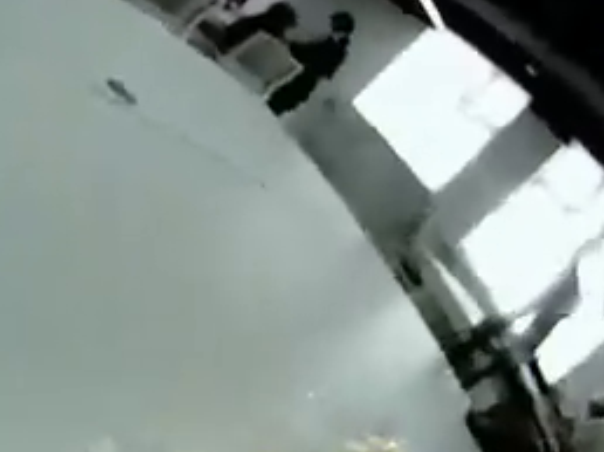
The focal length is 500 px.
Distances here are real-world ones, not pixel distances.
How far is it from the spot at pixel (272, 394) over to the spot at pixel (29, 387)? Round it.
Straight line: 17 cm.
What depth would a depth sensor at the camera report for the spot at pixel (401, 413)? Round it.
49 cm or so.
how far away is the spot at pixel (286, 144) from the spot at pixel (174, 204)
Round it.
About 73 cm.
